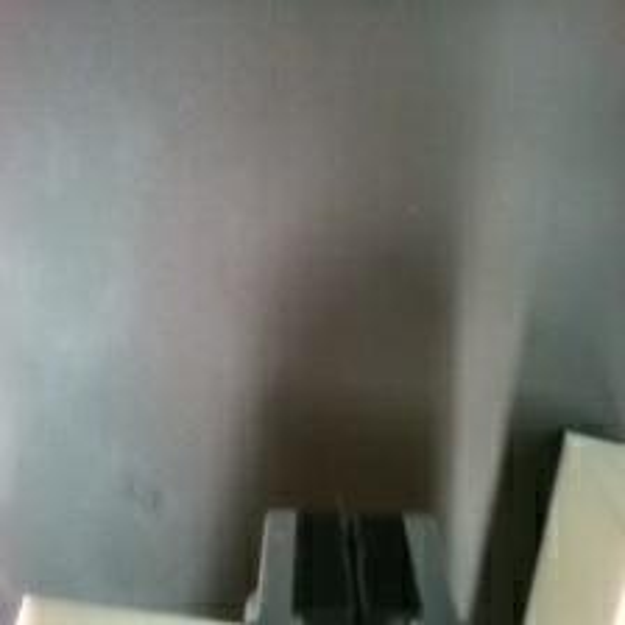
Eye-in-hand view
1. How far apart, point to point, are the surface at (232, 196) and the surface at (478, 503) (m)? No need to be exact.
0.09 meters
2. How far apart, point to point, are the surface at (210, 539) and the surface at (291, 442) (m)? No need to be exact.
0.03 meters
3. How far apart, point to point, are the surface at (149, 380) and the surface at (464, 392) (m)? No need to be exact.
0.09 meters
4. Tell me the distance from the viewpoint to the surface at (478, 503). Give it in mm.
137 millimeters
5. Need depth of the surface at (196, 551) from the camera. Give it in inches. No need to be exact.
5 inches
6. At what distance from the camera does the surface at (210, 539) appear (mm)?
136 millimeters
